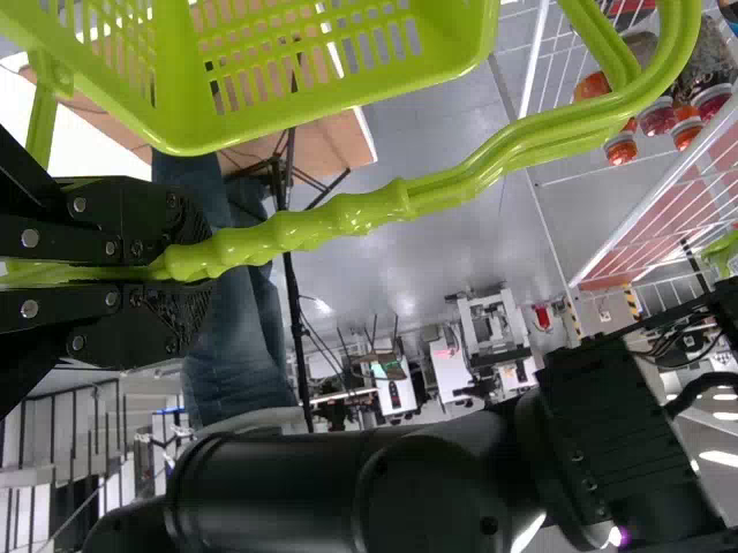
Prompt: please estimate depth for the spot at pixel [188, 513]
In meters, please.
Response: Maybe 0.251 meters.

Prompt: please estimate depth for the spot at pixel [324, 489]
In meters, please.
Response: Maybe 0.225 meters.

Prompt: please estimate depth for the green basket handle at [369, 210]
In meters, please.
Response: Maybe 0.156 meters.

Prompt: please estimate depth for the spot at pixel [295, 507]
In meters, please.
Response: Maybe 0.226 meters.

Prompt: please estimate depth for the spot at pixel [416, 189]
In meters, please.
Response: Maybe 0.158 meters.

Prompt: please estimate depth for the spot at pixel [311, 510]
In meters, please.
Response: Maybe 0.223 meters.

